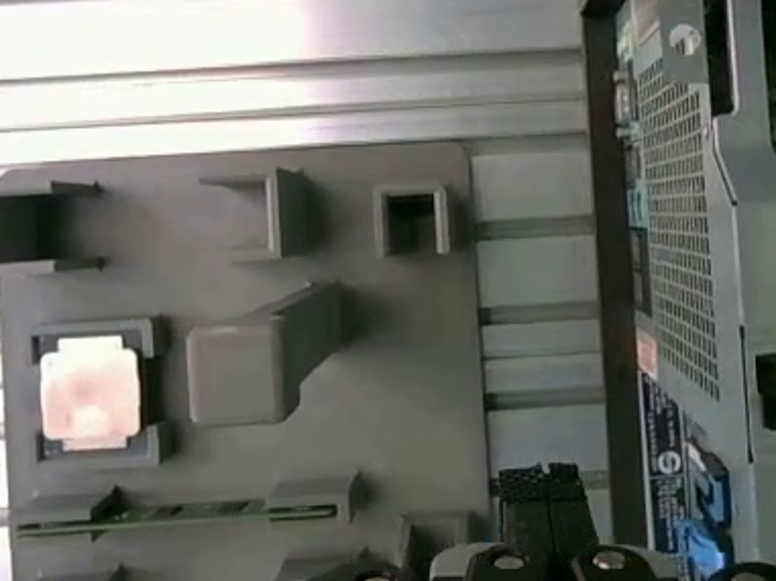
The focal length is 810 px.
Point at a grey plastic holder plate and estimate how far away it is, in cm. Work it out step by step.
Pixel: (392, 412)
Edge pixels: (6, 395), (480, 370)
Size in pixels = √((480 - 6)² + (395 - 370)²) = 475 px
Physical size ≈ 21.7 cm
Depth = focal length · physical size / size in pixels = 810 · 21.7 / 475 = 37.0 cm
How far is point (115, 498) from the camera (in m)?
0.363
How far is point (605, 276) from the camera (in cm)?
36.2
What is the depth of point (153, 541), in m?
0.364
